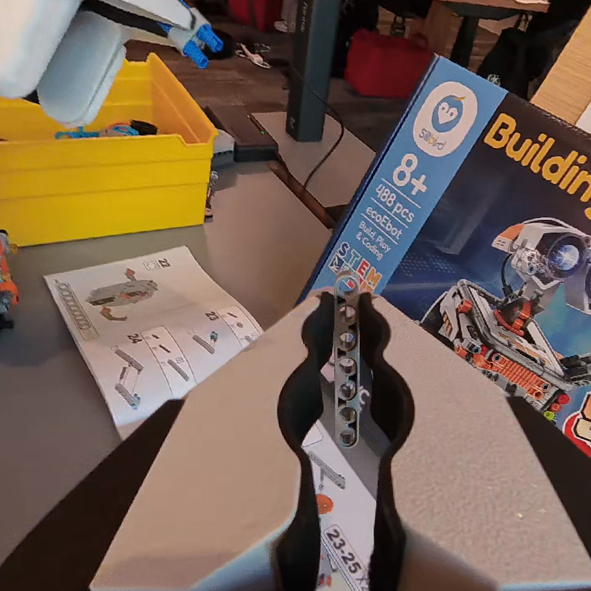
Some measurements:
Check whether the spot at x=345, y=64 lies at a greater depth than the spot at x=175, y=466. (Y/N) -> Y.
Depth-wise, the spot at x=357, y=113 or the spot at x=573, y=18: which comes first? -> spot at x=573, y=18
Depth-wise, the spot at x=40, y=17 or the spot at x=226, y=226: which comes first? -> spot at x=40, y=17
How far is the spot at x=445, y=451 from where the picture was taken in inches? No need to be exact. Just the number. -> 3
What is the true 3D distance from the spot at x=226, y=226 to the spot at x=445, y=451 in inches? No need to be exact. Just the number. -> 20
